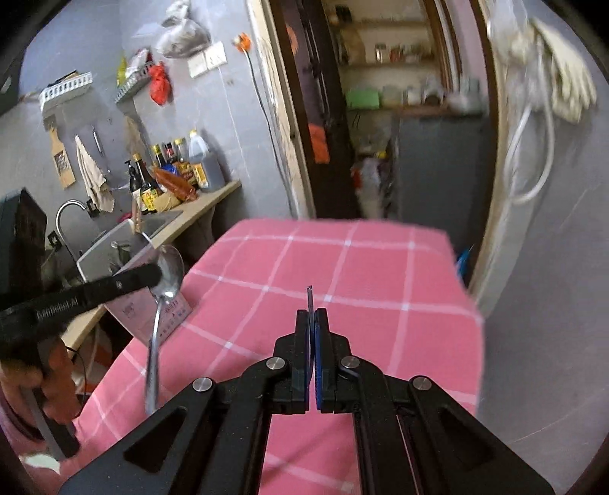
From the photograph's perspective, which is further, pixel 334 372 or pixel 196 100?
pixel 196 100

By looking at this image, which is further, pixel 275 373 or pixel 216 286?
pixel 216 286

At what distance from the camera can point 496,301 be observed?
735 millimetres

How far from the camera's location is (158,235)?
0.612 m

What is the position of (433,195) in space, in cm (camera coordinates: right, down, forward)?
(60.9, -29.5, 97.0)

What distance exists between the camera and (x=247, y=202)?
2.964 ft

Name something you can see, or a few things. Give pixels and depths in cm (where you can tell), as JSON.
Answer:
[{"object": "fork", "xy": [310, 299]}, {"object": "utensil holder", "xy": [129, 305], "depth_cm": 24.9}, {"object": "spoon", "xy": [169, 272], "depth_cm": 16.9}, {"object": "sink", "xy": [160, 223]}]

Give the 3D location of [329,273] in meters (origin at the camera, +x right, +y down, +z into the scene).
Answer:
(0.034, 0.024, 0.338)

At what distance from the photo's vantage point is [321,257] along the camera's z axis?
36.4cm

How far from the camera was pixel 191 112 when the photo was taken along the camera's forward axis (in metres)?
0.705

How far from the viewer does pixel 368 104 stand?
1.420m

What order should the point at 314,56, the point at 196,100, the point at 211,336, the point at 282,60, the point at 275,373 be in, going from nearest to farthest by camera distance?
1. the point at 275,373
2. the point at 211,336
3. the point at 282,60
4. the point at 196,100
5. the point at 314,56

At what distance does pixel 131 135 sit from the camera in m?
0.769

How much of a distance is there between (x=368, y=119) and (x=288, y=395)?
6.625 feet

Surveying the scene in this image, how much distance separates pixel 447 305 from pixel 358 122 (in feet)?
6.162

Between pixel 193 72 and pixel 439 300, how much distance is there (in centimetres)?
98.7

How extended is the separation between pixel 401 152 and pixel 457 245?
59.0cm

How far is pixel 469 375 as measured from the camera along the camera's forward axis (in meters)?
0.170
